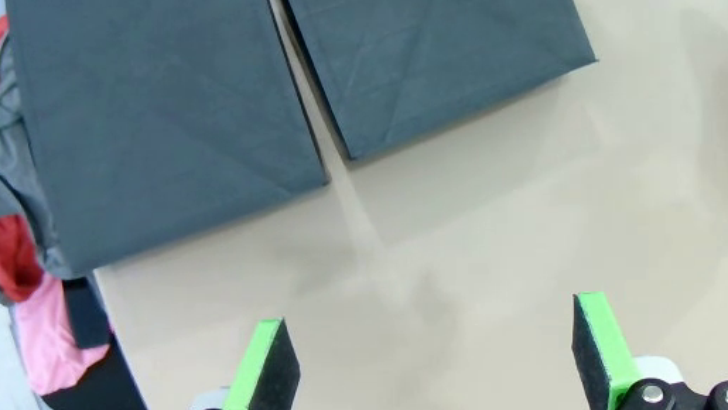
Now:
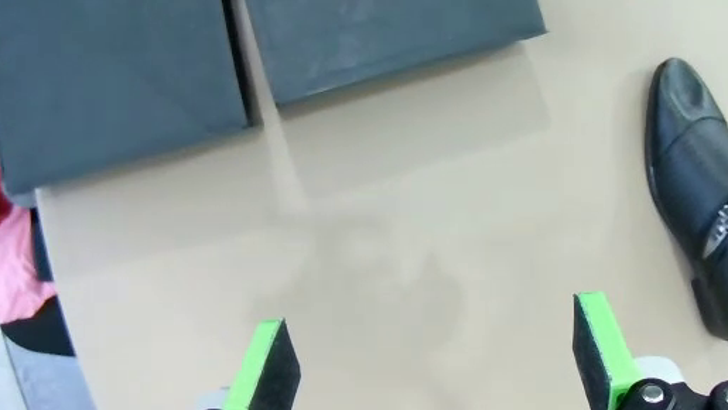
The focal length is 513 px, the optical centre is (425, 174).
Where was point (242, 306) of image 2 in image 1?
[327, 358]
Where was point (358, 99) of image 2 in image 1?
[419, 142]
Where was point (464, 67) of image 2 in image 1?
[516, 99]
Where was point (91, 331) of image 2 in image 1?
[168, 402]
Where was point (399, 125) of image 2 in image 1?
[462, 163]
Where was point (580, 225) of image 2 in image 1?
[641, 239]
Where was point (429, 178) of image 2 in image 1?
[497, 212]
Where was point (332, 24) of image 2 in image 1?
[396, 72]
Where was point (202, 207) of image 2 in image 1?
[275, 264]
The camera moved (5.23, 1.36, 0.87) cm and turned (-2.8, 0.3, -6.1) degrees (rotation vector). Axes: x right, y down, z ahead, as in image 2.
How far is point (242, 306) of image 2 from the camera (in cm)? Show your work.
Same point in image 1: (327, 358)
Lens distortion: too large to triangulate
Depth ≈ 38.4 cm
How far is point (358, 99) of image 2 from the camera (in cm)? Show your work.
Same point in image 1: (419, 142)
Lens distortion: small
Without the rotation = (419, 142) rotated by (2.8, -0.3, 6.1) degrees = (421, 116)
Disparity in x = 421 - 358 = 63 px
Pixels from centre = 421 - 425 = -4 px
Depth = (focal length · move right - pixels from centre · move ahead) / disparity = (513 · 5.23 - (-4) · 0.87) / 63 = (2682.99 - (-3.48)) / 63 = 2686.47 / 63 = 42.6 cm
